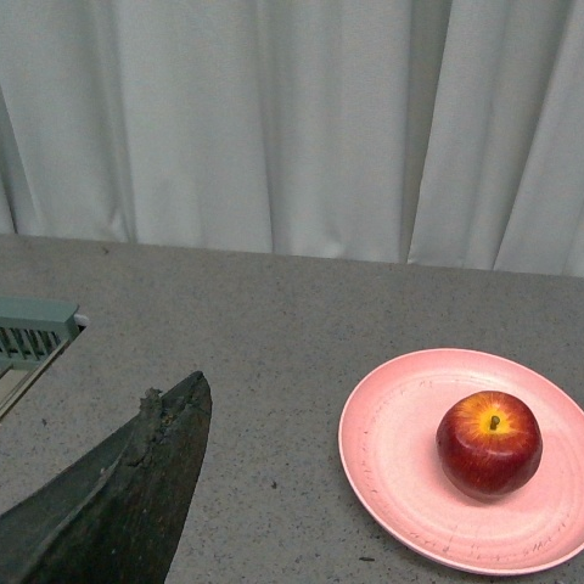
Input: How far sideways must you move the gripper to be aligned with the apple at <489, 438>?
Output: right 8.4 cm
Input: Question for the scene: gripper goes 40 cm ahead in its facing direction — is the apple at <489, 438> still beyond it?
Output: no
